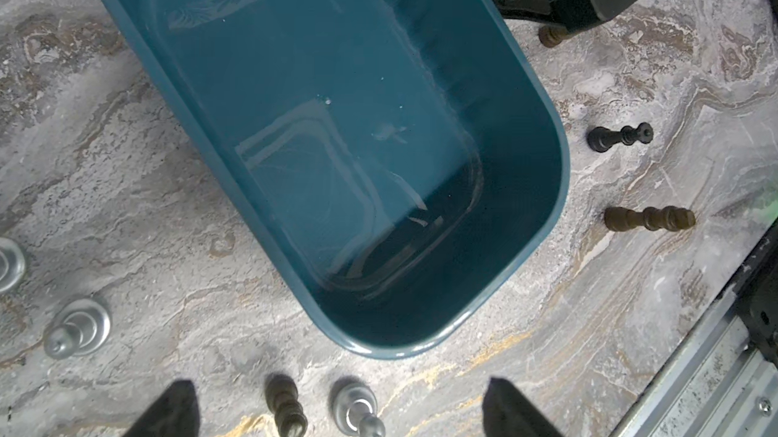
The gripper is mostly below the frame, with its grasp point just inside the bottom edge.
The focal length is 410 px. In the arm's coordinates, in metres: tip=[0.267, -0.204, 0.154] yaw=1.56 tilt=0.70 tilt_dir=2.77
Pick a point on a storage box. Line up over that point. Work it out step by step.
Storage box: at (318, 94)
Where the gripper would land: (273, 313)
Gap right in the picture ≈ 0.024 m
Gap up in the picture ≈ 0.118 m
Picture right, in the arm's axes = (cos(yaw), sin(yaw)) = (cos(1.56), sin(1.56)) = (0.011, 1.000)
Picture up, in the arm's axes = (-sin(yaw), cos(yaw)) = (-1.000, 0.011)
Move = gap right × picture right + gap up × picture up = 0.024 × (0.011, 1.000) + 0.118 × (-1.000, 0.011) = (-0.118, 0.025) m
Goal = tip + move = (0.267, -0.204) + (-0.118, 0.025) = (0.149, -0.179) m
Length of the move = √((-0.118)² + 0.025²) = 0.121 m
Lined up before moving (within 0.02 m)? 0.121 ≥ 0.02, so no
